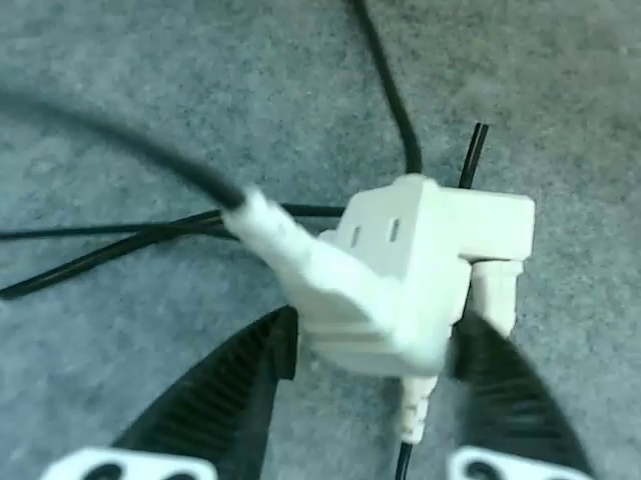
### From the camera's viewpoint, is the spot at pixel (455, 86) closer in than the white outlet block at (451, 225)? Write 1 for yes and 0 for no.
0

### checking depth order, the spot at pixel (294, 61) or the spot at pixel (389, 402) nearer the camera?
spot at pixel (389, 402)

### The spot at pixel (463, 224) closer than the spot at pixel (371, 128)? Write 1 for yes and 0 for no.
1

